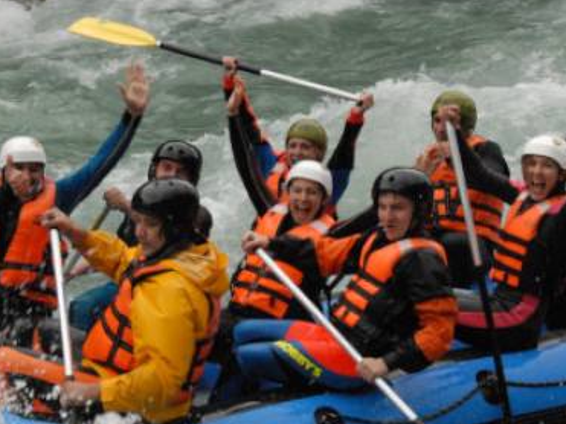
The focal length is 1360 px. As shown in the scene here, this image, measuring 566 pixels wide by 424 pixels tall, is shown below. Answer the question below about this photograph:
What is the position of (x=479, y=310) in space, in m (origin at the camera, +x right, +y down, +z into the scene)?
(0.84, 0.42, 5.81)

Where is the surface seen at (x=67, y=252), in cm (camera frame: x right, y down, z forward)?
(-101, 19, 635)

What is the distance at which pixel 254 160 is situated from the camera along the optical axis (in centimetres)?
682

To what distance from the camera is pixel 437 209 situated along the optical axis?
20.9ft

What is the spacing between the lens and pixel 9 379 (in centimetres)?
506

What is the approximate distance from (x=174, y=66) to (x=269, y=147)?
4494 millimetres

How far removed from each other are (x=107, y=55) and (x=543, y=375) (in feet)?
21.6

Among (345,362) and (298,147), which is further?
(298,147)

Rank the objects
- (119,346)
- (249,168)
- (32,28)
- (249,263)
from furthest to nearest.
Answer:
(32,28), (249,168), (249,263), (119,346)

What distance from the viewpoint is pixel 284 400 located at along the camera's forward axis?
5287 millimetres

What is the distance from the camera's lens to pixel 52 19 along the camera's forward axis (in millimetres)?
12186

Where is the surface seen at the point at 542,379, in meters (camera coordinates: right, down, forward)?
(1.10, 0.71, 5.77)

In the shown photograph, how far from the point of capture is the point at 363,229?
5.70m

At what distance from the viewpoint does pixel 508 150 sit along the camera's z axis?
913 centimetres

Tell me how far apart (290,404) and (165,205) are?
1.07 meters

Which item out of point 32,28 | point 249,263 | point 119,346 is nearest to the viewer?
point 119,346

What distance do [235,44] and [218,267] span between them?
7.26 metres

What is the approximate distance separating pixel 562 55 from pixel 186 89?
2991 millimetres

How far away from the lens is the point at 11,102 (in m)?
10.4

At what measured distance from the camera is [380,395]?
17.6ft

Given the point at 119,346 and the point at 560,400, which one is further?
the point at 560,400

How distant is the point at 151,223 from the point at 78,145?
518cm

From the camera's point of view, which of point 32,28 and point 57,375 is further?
point 32,28
